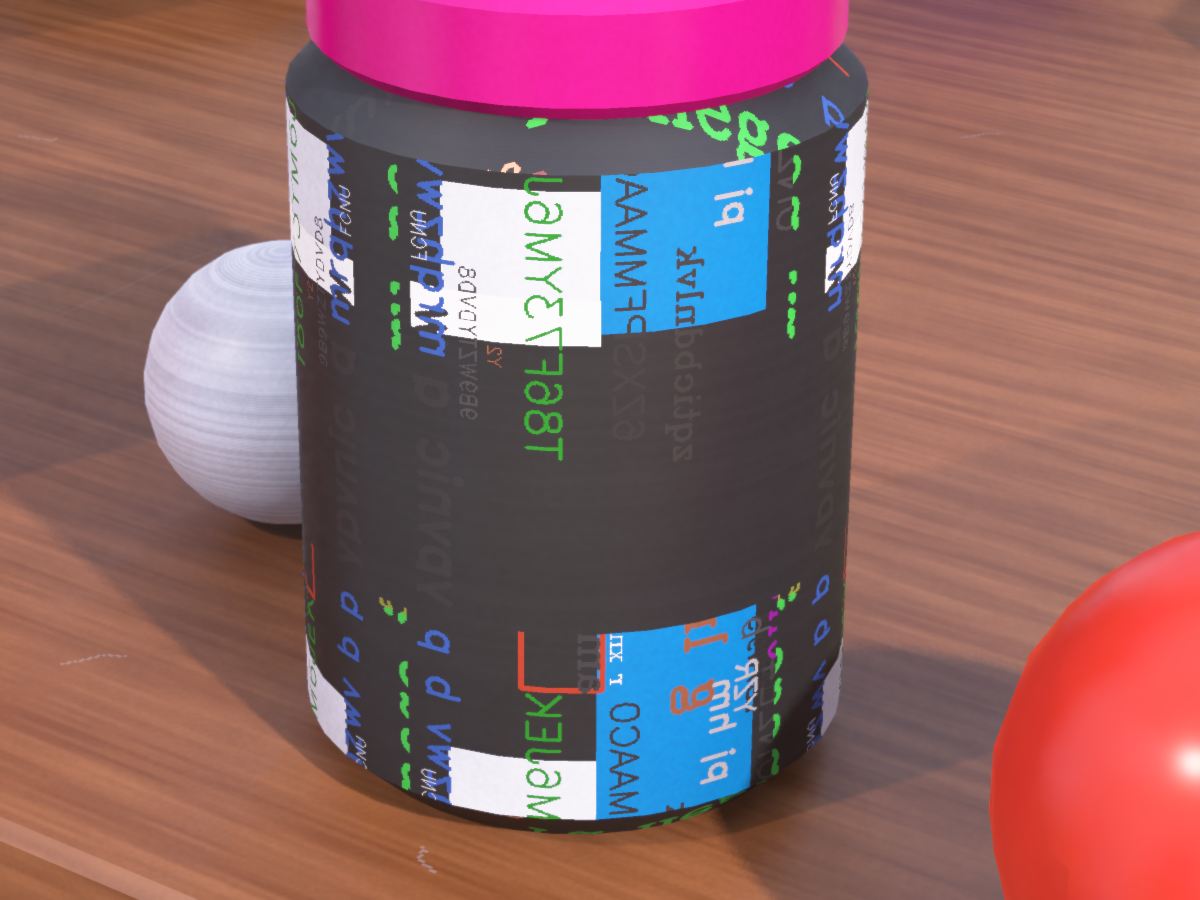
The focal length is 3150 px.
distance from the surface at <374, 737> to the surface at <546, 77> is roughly 9 centimetres
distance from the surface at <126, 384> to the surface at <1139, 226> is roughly 20 centimetres
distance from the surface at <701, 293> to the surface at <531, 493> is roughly 3 centimetres
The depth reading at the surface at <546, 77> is 36 centimetres.
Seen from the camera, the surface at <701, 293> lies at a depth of 37 centimetres.
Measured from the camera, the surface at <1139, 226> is 60 centimetres away.
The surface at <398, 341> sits 37 centimetres from the camera.
